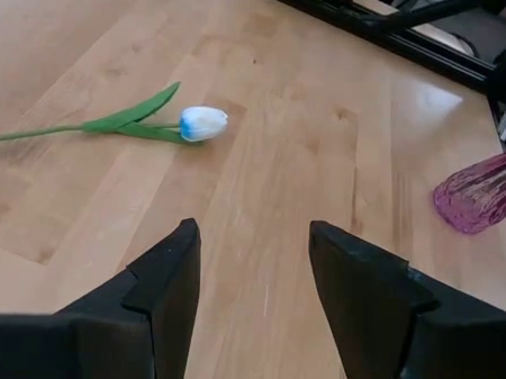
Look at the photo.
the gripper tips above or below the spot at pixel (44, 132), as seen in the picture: below
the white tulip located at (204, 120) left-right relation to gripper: left
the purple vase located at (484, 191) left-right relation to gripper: right
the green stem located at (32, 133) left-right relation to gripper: left
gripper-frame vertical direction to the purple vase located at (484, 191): down
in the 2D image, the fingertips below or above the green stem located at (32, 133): below
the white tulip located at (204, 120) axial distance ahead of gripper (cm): 24.8
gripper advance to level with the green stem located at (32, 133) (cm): 21.8
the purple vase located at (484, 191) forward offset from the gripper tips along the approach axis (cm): 25.6
